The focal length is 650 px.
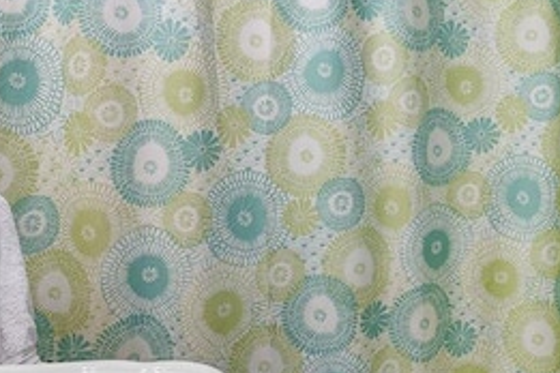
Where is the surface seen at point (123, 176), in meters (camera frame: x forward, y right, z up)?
(1.41, -0.30, 0.03)

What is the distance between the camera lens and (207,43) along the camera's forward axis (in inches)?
54.9

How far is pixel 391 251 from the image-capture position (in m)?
1.46

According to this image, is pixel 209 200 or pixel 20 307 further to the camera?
pixel 209 200

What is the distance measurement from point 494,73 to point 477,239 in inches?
15.0

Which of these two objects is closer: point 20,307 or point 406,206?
point 20,307

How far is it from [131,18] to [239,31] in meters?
0.21

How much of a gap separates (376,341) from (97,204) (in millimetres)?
657

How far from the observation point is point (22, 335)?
1.13 metres

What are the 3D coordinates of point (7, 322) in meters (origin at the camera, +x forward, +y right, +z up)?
(1.13, -0.40, -0.20)

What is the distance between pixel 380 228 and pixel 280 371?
37 centimetres

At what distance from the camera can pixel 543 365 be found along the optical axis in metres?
1.45

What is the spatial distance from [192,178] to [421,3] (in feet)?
2.06

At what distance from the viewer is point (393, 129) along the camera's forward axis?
142 cm

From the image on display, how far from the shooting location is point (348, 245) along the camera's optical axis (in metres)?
1.45

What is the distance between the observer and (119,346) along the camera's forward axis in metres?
1.46

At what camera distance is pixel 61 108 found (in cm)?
139

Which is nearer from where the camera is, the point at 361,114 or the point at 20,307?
the point at 20,307

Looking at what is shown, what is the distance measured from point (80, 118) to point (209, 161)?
26 cm

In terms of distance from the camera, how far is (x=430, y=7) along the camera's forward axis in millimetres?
1420

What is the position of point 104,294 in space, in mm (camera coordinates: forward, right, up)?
(1438, -336, -204)
